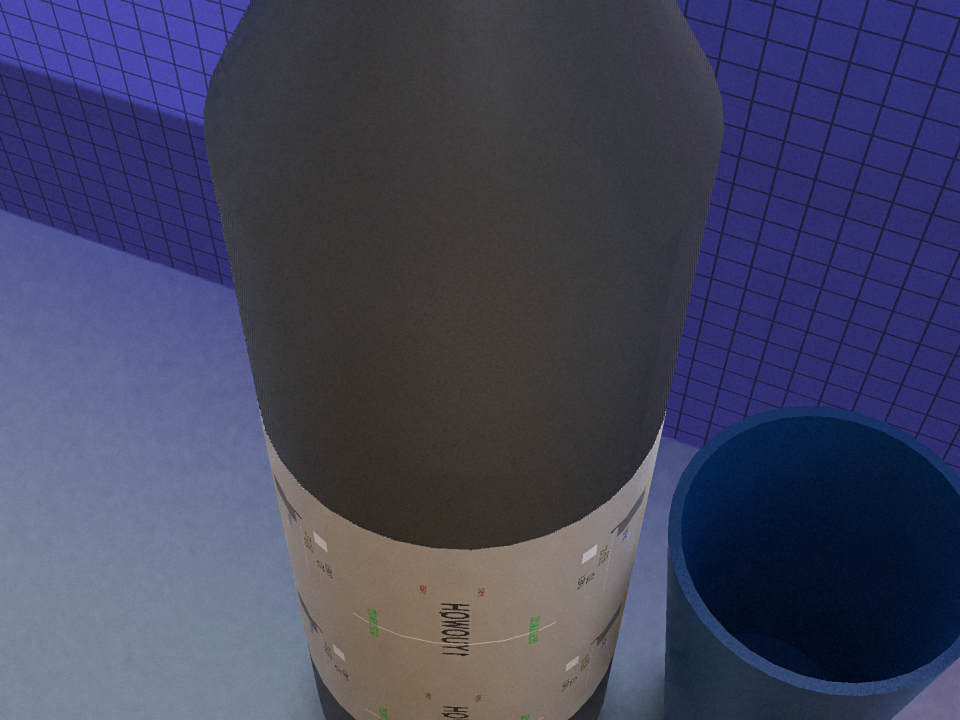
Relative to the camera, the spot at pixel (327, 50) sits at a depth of 20.9 centimetres.
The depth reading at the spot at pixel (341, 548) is 29.9 centimetres.
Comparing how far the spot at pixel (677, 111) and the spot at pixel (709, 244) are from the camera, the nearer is the spot at pixel (677, 111).
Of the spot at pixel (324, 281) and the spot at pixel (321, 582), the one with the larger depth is the spot at pixel (321, 582).
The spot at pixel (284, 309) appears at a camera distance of 23.8 centimetres.
